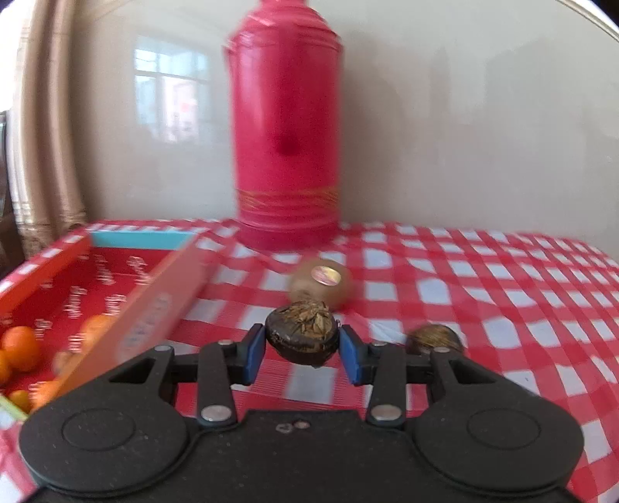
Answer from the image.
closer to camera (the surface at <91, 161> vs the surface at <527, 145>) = surface at <527, 145>
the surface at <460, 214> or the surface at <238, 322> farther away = surface at <460, 214>
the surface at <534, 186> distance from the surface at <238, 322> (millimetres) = 538
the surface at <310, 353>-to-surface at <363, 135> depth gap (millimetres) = 307
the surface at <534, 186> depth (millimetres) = 387
